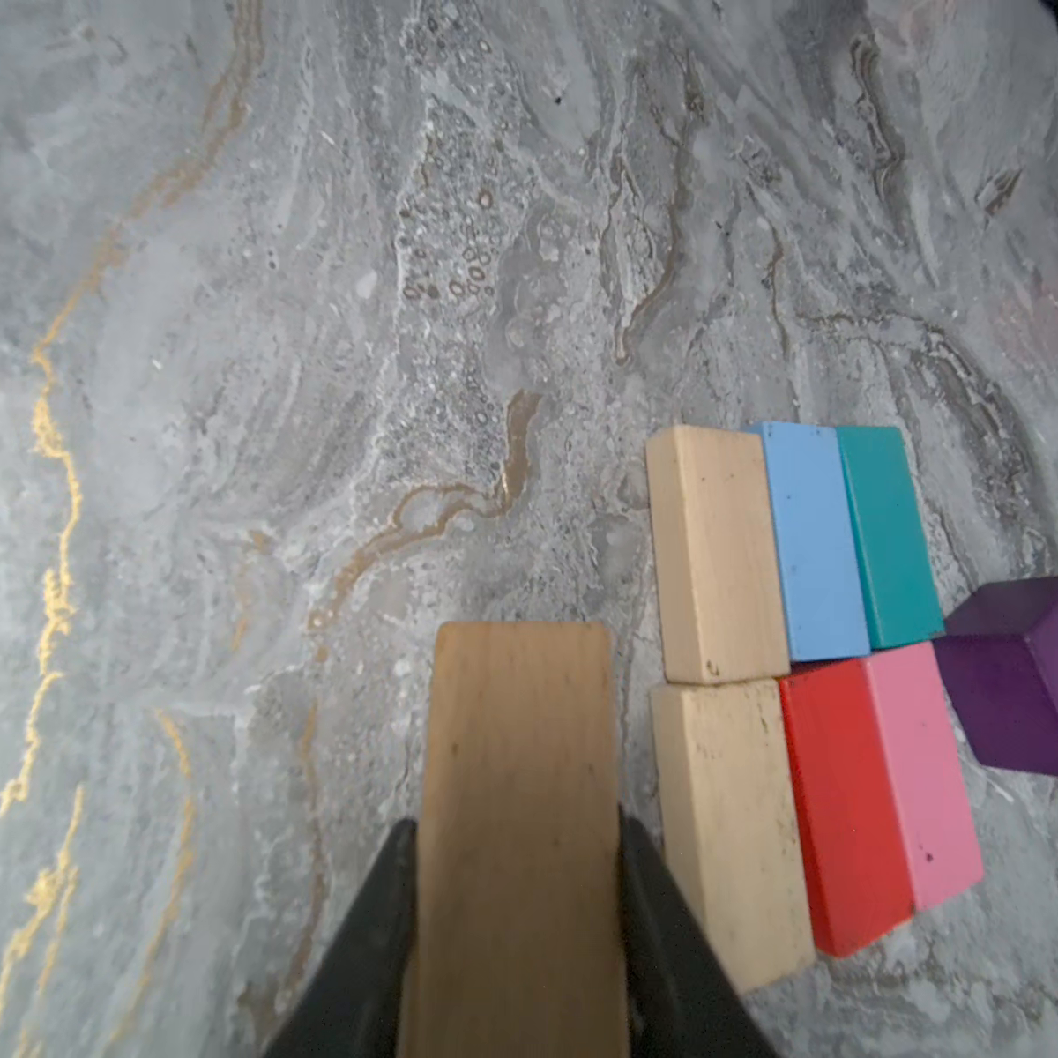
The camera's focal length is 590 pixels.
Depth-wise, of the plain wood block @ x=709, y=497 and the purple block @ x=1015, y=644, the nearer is the plain wood block.
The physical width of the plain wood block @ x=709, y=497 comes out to 3.2 cm.
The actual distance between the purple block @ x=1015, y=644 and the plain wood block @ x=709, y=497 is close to 10.9 cm.
